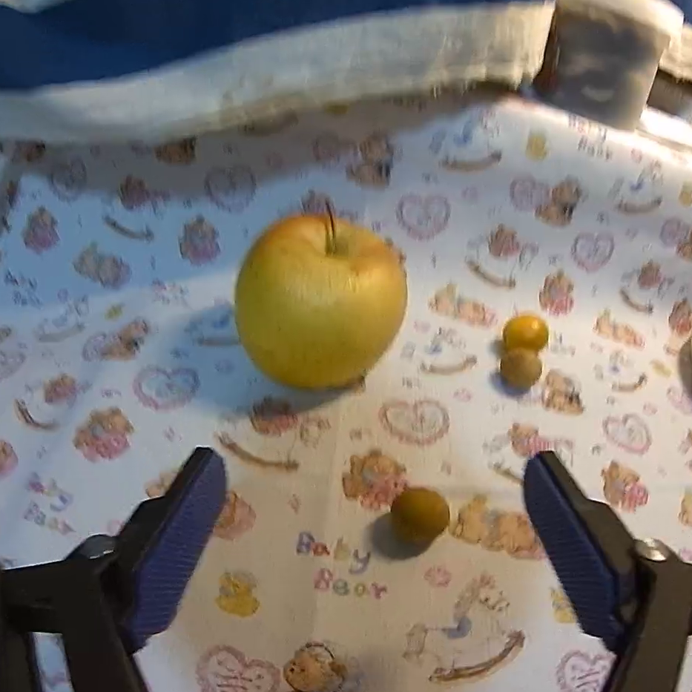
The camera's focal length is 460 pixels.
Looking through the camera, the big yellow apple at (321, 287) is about 19.6 cm away.
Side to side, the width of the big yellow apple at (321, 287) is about 7.9 cm.
